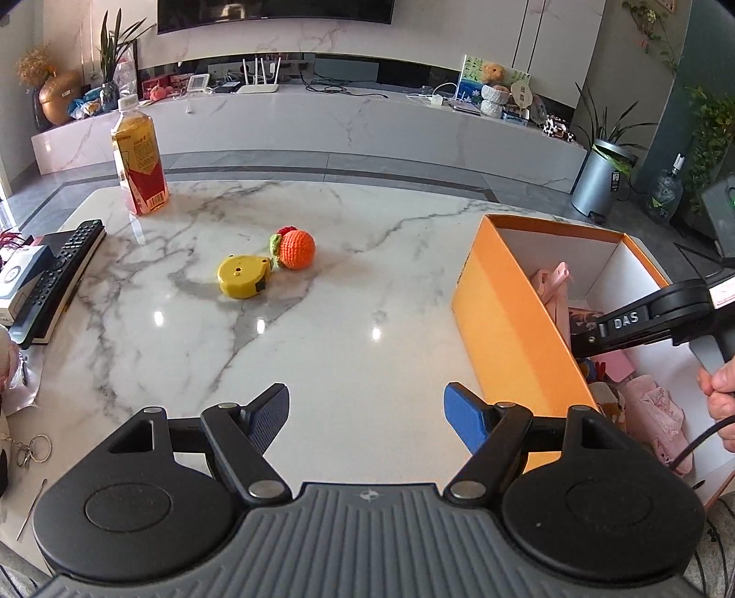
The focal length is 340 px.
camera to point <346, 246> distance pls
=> 16.2 in, roughly.
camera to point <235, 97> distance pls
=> 51.3 in, roughly.
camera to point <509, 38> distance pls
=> 50.0 in, roughly.
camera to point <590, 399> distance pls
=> 6.3 in, roughly.
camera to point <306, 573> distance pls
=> 1.5 in, roughly.
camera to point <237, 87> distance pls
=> 53.7 in, roughly.
